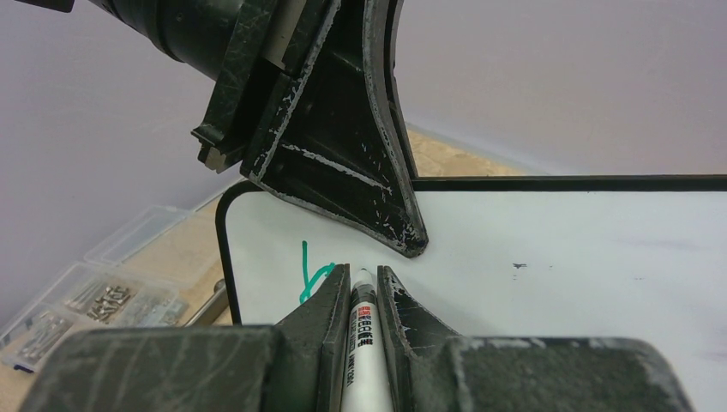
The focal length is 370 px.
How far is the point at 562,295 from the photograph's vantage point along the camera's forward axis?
0.534 ft

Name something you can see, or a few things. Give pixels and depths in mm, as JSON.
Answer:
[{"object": "marker", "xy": [363, 343], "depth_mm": 90}]

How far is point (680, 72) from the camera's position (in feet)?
1.254

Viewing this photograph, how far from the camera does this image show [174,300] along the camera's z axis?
46.8cm

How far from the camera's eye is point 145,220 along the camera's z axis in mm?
610

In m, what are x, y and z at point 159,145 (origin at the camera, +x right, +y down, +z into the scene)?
(-0.338, -0.105, 0.591)

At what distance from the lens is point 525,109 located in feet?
1.754

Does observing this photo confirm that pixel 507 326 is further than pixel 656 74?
No

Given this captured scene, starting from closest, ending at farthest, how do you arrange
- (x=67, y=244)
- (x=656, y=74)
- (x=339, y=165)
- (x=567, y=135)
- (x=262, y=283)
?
(x=339, y=165) → (x=262, y=283) → (x=656, y=74) → (x=567, y=135) → (x=67, y=244)

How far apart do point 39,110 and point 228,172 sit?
0.281 metres

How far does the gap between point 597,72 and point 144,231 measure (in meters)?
0.680

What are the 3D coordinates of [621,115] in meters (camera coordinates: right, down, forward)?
(0.305, -0.116, 0.447)

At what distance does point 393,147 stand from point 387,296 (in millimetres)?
65

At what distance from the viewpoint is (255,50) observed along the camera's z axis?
4.84 inches

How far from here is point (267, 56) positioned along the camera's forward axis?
12.7 cm

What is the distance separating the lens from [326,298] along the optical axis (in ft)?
0.352

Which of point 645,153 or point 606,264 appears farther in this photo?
point 645,153

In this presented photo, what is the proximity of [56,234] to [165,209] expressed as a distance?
0.147 meters
